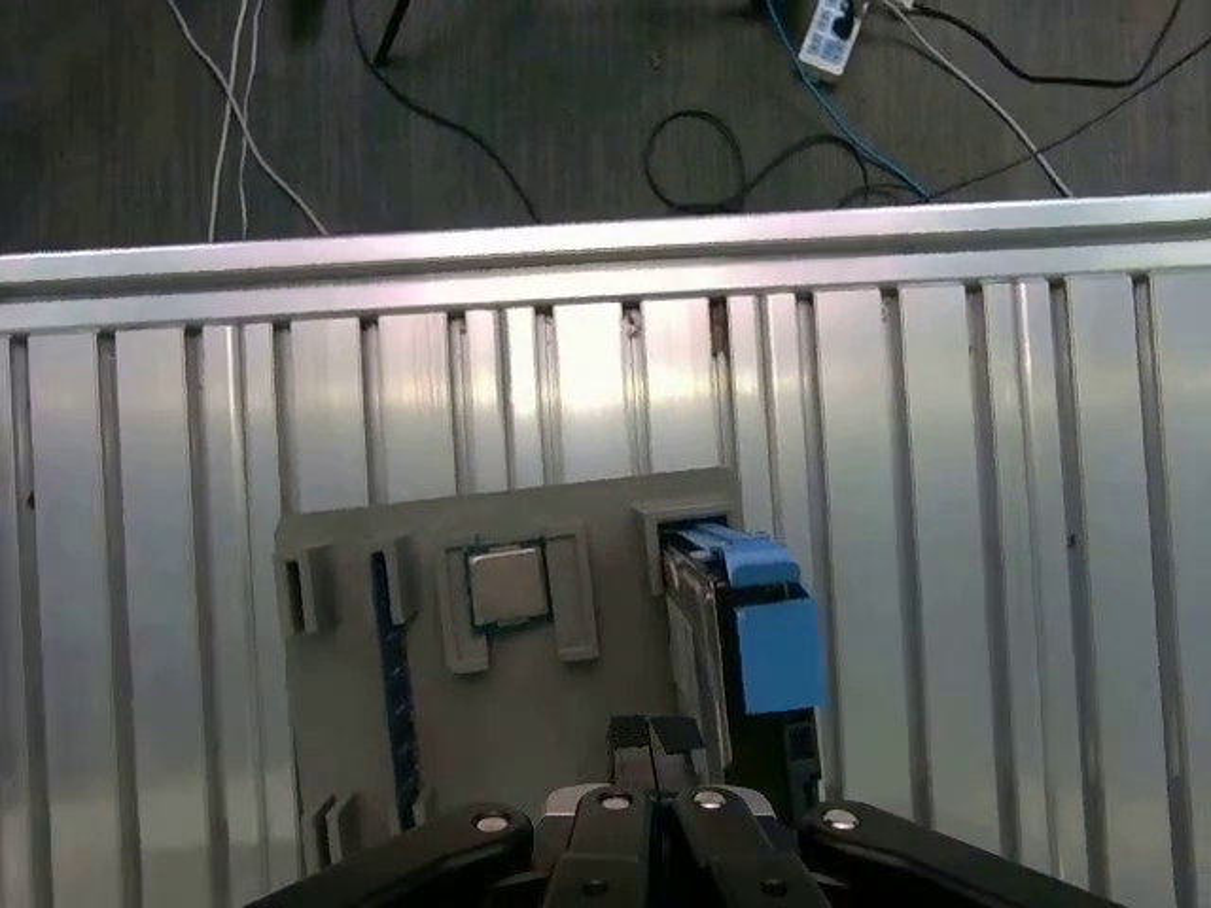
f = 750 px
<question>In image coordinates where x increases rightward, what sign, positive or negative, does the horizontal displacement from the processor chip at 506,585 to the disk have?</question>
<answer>Positive</answer>
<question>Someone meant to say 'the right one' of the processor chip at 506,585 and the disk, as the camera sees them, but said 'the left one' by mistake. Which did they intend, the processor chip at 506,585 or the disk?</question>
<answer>The disk</answer>
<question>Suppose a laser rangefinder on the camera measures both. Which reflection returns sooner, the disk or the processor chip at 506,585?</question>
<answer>The disk</answer>
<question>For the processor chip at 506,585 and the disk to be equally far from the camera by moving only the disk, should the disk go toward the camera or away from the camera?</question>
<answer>Away from the camera</answer>
